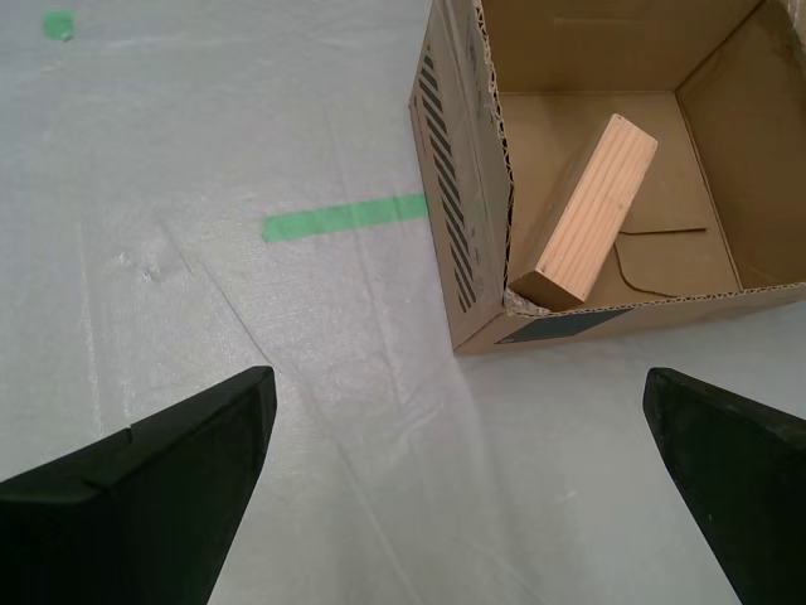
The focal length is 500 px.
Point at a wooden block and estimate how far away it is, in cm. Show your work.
Position in the image: (595, 192)
Edges: (542, 305), (627, 119)
Size in the image = √((627 − 542)² + (305 − 119)²) = 205 px
Physical size ≈ 12.9 cm
Distance = focal length × physical size ÷ size in the image = 500 × 12.9 ÷ 205 = 31.5 cm
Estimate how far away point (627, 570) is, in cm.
29.9
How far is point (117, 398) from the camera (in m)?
0.285
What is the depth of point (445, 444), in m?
0.305
